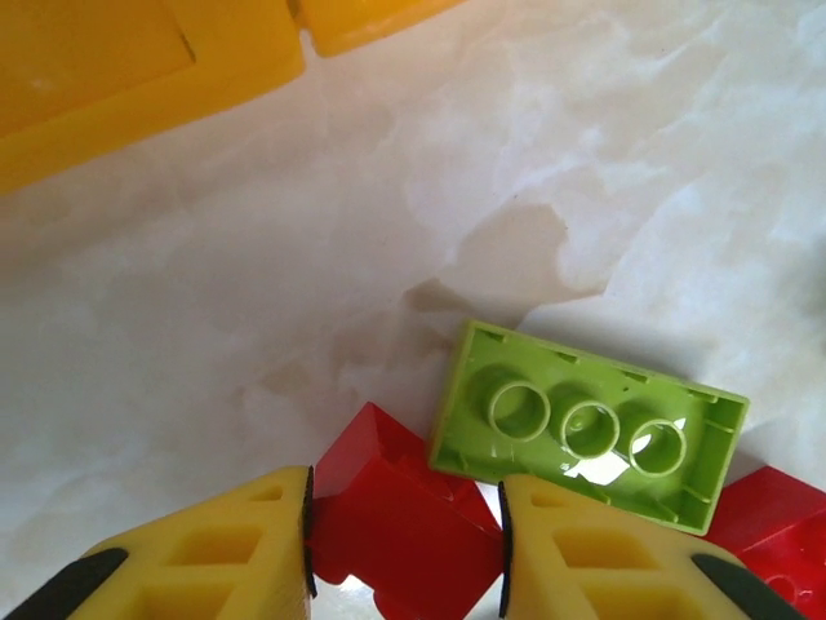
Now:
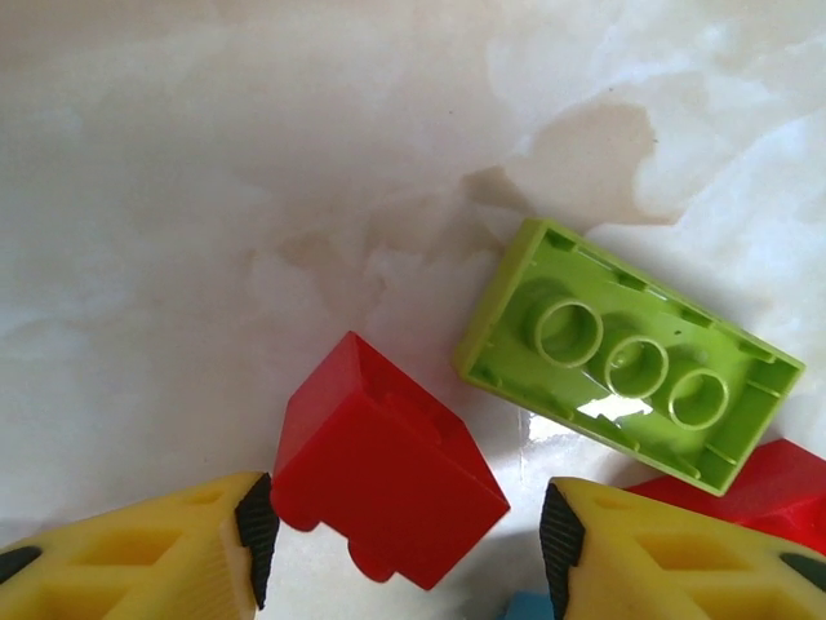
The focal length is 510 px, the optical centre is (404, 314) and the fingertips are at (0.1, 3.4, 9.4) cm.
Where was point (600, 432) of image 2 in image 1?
[576, 490]
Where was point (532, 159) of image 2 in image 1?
[461, 266]
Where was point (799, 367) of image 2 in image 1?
[743, 401]
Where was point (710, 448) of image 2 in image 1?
[687, 490]
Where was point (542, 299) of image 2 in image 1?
[490, 385]
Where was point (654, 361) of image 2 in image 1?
[607, 420]
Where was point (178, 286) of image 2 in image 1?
[186, 428]
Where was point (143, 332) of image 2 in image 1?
[164, 472]
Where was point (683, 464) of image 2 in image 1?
[662, 509]
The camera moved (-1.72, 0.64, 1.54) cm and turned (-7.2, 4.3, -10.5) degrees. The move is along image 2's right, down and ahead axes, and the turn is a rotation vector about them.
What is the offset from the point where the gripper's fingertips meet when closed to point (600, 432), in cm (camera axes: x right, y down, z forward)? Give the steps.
Same point in image 1: (576, 490)
Lens distortion: small
Without the rotation = (576, 490) rotated by (7.2, -4.3, 10.5) degrees = (502, 442)
Parallax in x = 502 − 600 = -98 px
Pixels from centre = 502 − 404 = 98 px
Depth = (focal length × move right − pixels from centre × move ahead) ÷ parallax = (510 × (-1.72) − 98 × 1.54) ÷ (-98) = (-877.2 − 150.92) ÷ (-98) = -1028.12 ÷ (-98) = 10.5 cm
Right of the camera = (x − centre x) × depth ÷ focal length = (600 − 404) × 10.5 ÷ 510 = 4.0 cm
Down from the camera = (y − centre y) × depth ÷ focal length = (432 − 314) × 10.5 ÷ 510 = 2.4 cm
Offset = (right, down, depth) − fingertips = (4.0, 2.4, 10.5) − (0.1, 3.4, 9.4) = (3.9, -1.0, 1.1) cm
Between the fingers? maybe
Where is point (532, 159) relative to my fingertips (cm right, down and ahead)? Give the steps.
Same point in image 1: (461, 266)
Lens distortion: small
Without the rotation = (461, 266) rotated by (7.2, -4.3, 10.5) degrees = (437, 209)
Parallax in x = 437 − 532 = -95 px
Pixels from centre = 437 − 404 = 33 px
Depth = (focal length × move right − pixels from centre × move ahead) ÷ parallax = (510 × (-1.72) − 33 × 1.54) ÷ (-95) = (-877.2 − 50.82) ÷ (-95) = -928.02 ÷ (-95) = 9.8 cm
Right of the camera = (x − centre x) × depth ÷ focal length = (532 − 404) × 9.8 ÷ 510 = 2.5 cm
Down from the camera = (y − centre y) × depth ÷ focal length = (159 − 314) × 9.8 ÷ 510 = -3.0 cm
Offset = (right, down, depth) − fingertips = (2.5, -3.0, 9.8) − (0.1, 3.4, 9.4) = (2.4, -6.4, 0.4) cm
Between the fingers? no
